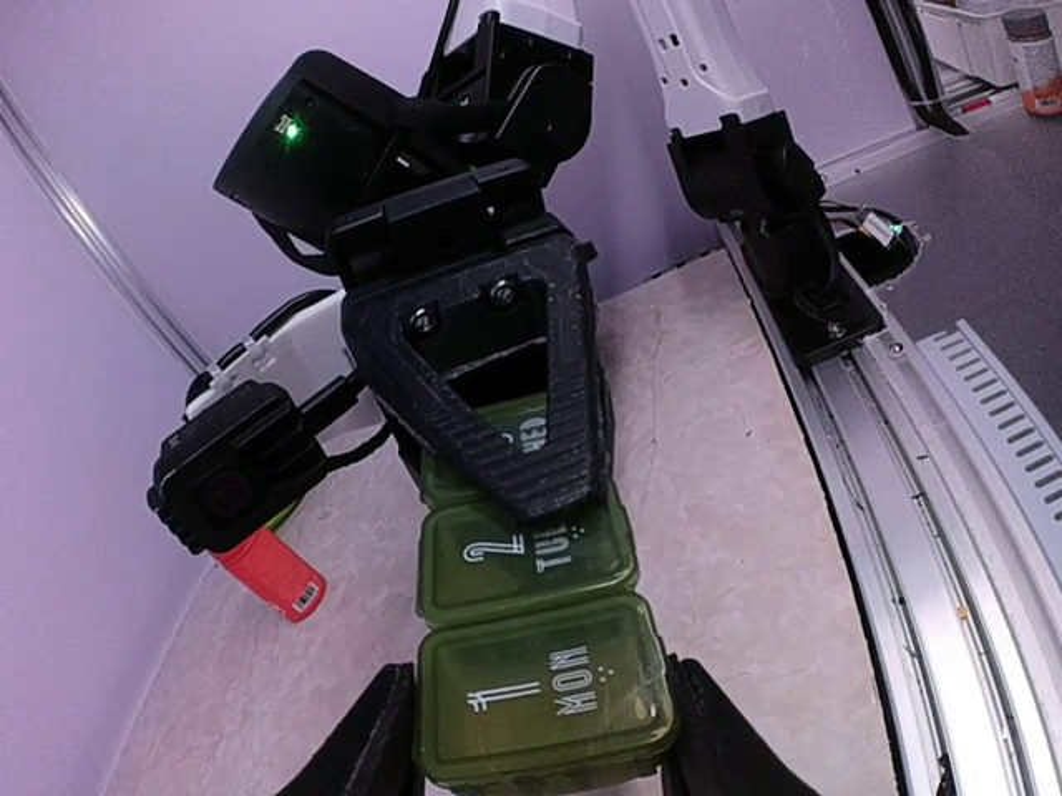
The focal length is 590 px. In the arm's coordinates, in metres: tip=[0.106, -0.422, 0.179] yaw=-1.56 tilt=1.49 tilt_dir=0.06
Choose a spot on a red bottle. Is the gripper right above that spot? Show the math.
Red bottle: at (263, 563)
Where the gripper would land: (540, 688)
Gap right in the picture ≈ -0.323 m
Gap up in the picture ≈ 0.252 m
Picture right, in the arm's axes = (cos(yaw), sin(yaw)) = (cos(-1.56), sin(-1.56)) = (0.011, -1.000)
Picture up, in the arm's axes = (-sin(yaw), cos(yaw)) = (1.000, 0.011)
Move = gap right × picture right + gap up × picture up = -0.323 × (0.011, -1.000) + 0.252 × (1.000, 0.011) = (0.248, 0.326) m
Target = tip + move = (0.106, -0.422) + (0.248, 0.326) = (0.354, -0.096) m
Length of the move = √(0.248² + 0.326²) = 0.410 m
Lined up (within 0.02 m)? 0.410 ≥ 0.02, so no
